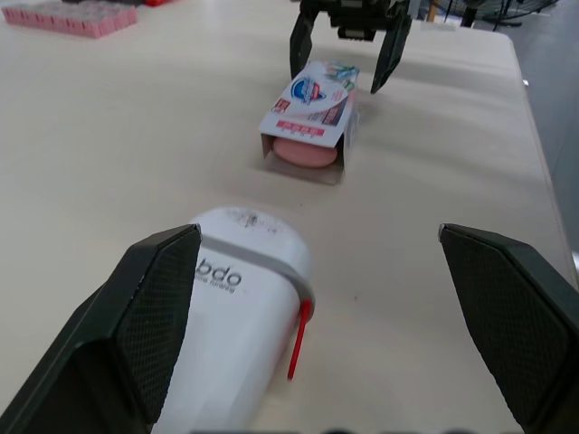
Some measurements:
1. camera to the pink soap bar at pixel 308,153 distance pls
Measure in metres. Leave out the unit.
0.248
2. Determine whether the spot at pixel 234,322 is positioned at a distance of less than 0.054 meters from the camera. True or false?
False.
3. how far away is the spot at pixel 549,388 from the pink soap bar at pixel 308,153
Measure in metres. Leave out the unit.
0.203
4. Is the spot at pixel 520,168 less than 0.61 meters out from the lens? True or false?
True.
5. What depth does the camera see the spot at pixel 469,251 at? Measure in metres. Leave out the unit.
0.088
